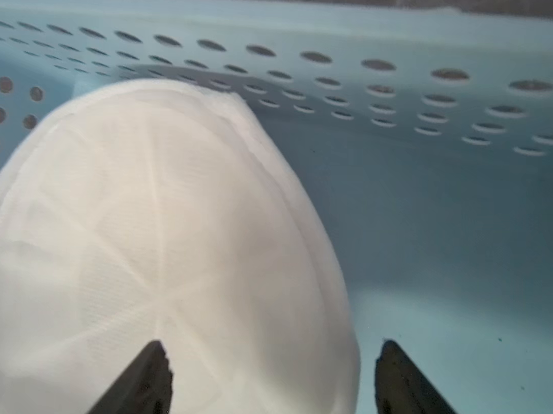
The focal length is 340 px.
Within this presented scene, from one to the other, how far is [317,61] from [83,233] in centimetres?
10.5

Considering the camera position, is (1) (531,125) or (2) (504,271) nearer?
(1) (531,125)

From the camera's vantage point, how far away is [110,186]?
125 millimetres

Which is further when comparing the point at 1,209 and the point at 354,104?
the point at 1,209

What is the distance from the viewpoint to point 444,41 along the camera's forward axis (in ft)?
0.201

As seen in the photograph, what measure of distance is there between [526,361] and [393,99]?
0.100 meters

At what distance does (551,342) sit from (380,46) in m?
0.117

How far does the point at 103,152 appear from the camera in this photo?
123 mm

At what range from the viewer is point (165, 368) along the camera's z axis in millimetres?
100

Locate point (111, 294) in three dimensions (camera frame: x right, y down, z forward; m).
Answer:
(-0.061, 0.029, 0.128)

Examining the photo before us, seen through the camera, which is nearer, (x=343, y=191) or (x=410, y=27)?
(x=410, y=27)

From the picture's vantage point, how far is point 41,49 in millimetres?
142

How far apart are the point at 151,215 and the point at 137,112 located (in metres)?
0.034

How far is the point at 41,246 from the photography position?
135mm

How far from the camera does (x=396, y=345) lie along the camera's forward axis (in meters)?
0.097

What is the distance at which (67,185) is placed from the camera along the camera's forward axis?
13.0 cm

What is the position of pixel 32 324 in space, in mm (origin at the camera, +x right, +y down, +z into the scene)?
(-95, 42, 136)

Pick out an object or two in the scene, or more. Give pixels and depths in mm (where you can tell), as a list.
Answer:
- blue basket [464,31]: 60 mm
- white mesh bag [148,241]
